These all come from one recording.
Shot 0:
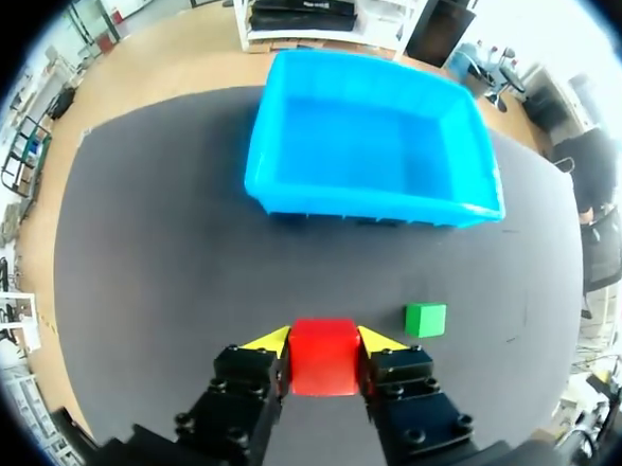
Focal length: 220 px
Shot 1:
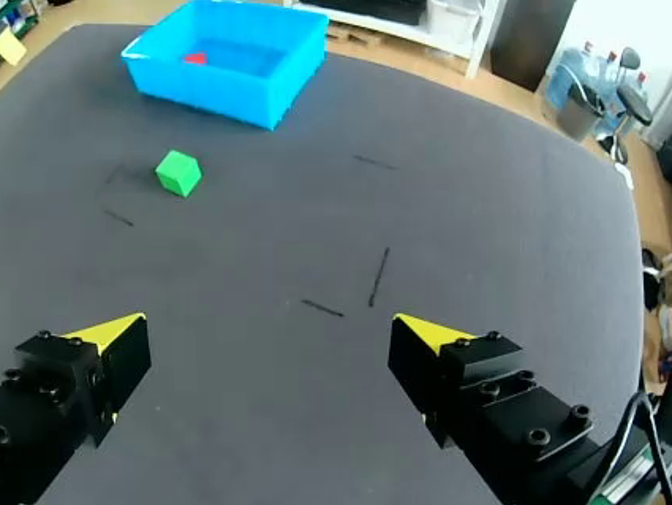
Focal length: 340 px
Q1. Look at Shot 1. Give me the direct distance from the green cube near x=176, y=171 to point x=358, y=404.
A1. 0.265 meters

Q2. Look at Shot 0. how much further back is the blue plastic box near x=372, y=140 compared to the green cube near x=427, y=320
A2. 0.057 meters

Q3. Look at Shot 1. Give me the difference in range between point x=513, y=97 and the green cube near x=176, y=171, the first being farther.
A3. 1.167 meters

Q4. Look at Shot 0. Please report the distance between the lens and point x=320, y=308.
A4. 0.194 meters

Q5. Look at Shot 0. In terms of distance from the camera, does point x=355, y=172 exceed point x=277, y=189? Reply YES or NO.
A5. YES

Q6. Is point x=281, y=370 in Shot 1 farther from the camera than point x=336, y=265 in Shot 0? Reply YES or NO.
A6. YES

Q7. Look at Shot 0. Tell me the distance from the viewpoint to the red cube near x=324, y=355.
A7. 0.085 meters

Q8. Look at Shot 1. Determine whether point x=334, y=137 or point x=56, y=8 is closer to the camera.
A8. point x=334, y=137

